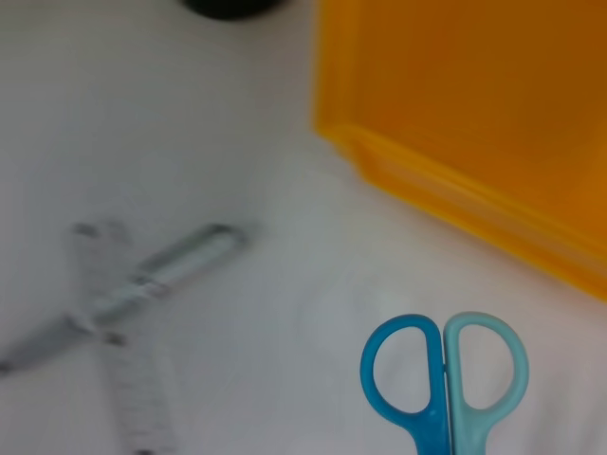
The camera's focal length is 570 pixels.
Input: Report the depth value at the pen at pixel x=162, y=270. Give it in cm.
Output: 26.3 cm
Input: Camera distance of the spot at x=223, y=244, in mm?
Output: 260 mm
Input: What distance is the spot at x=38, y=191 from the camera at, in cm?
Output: 29.0 cm
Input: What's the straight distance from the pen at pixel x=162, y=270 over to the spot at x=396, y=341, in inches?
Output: 4.3 in
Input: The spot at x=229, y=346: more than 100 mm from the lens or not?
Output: Yes
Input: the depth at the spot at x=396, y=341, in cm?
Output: 24.5 cm
